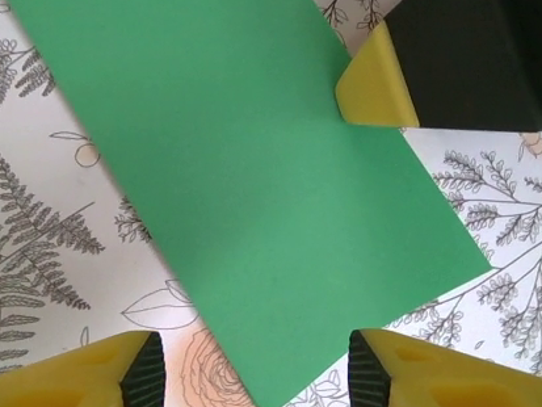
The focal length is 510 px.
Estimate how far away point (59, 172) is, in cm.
17.2
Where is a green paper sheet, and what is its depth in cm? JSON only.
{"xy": [305, 230], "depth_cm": 18.7}
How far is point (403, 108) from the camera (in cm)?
15.6
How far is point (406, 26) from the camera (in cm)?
15.3
